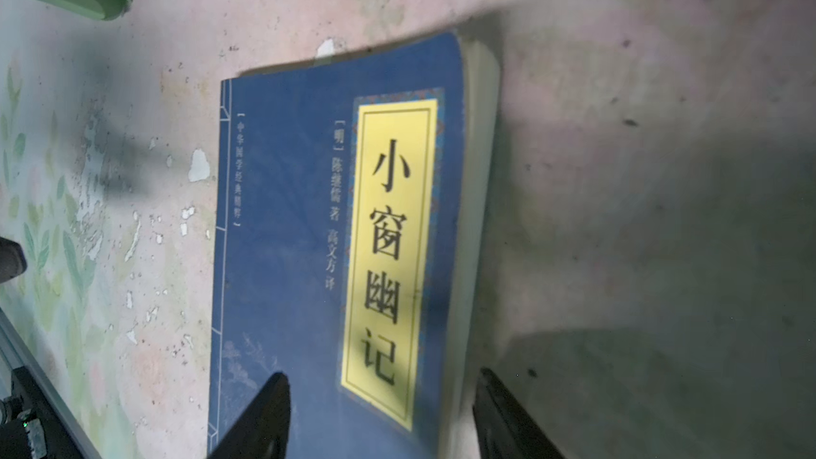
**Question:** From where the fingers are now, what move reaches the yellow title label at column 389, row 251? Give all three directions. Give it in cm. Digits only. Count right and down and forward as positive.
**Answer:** [0.5, -3.3, 1.8]

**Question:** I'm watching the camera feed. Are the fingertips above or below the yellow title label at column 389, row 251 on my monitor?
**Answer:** below

